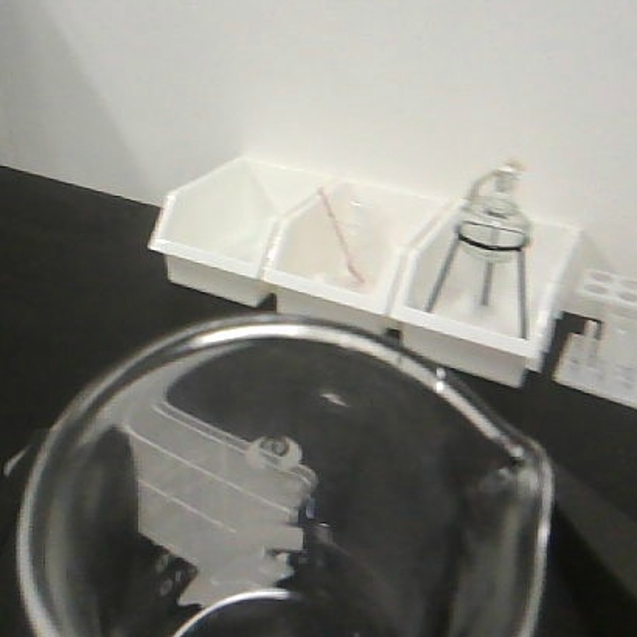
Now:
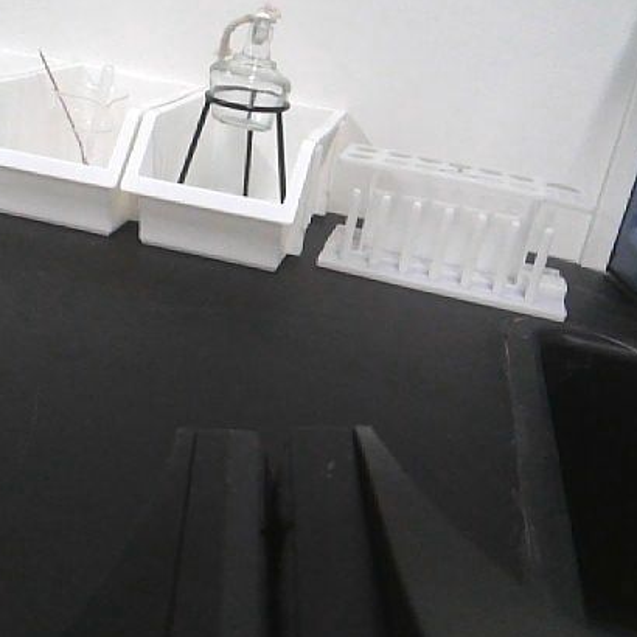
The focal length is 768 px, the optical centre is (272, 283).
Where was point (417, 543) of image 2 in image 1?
on the gripper
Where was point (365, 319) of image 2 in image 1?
[601, 446]
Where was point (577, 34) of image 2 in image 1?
out of view
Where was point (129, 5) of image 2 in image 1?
[391, 135]
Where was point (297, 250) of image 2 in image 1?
[538, 367]
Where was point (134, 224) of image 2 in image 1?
[396, 332]
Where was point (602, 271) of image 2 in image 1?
out of view
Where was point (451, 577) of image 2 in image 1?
on the gripper
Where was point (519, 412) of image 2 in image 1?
out of view
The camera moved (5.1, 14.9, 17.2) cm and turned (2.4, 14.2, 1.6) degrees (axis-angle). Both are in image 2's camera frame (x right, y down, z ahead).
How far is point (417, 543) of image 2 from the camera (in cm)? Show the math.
Same point in image 1: it moves with the camera, so can't triangulate
Depth by eye ≈ 8.6 cm
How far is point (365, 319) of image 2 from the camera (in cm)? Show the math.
Same point in image 1: (601, 446)
Lens distortion: small
With the camera's turn undone = (601, 446) rotated by (-2.4, -14.2, -1.6) degrees = (400, 461)
Parallax in y = 461 − 319 = 142 px
Pixels from centre = 461 − 283 = 178 px
Depth = (focal length × move down − pixels from centre × move ahead) / parallax = (768 × 14.9 − 178 × 17.2) / 142 = (11443.2 − 3061.6) / 142 = 8381.6 / 142 = 59.0 cm
